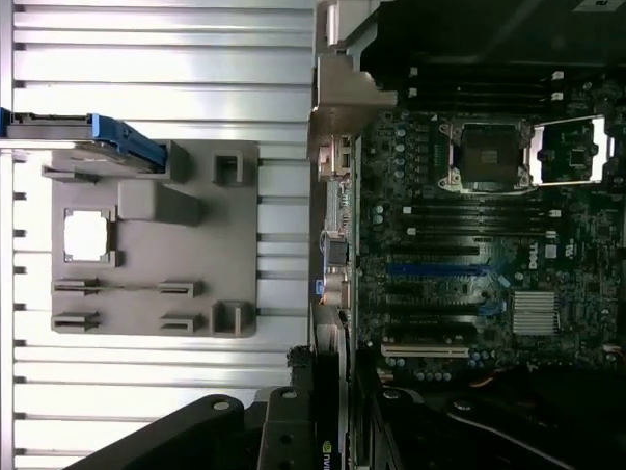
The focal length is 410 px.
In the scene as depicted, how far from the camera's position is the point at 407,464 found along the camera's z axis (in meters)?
0.078

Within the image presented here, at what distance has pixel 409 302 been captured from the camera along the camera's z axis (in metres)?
0.419

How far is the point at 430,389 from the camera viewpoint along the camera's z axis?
1.354ft

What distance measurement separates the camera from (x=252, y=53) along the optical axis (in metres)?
0.435

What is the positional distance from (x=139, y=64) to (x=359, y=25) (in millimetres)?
274

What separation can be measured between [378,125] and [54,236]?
36.1cm

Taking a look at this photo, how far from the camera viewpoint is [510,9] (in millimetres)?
319

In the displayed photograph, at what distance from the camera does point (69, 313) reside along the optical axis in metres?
0.421

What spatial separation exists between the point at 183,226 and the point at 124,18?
0.232m

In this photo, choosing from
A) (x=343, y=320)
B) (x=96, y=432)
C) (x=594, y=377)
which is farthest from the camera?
(x=96, y=432)

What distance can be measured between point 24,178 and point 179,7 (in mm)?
248

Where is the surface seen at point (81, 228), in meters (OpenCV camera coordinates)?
(-0.240, -0.007, 0.419)

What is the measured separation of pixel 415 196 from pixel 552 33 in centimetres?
18.0

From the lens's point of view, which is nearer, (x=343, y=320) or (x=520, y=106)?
(x=343, y=320)

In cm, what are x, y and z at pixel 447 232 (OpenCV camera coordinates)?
(13.7, -0.3, 41.7)

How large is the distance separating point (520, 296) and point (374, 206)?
17.5 cm

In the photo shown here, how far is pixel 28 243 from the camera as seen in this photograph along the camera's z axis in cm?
43.5

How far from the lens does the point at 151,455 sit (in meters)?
0.079

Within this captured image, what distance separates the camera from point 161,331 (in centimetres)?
41.3

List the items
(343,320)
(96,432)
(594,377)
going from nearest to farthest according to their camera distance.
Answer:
(343,320), (594,377), (96,432)

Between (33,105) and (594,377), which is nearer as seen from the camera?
(594,377)

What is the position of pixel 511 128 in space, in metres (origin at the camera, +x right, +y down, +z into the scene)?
(0.201, -0.108, 0.417)

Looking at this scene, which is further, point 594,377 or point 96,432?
point 96,432
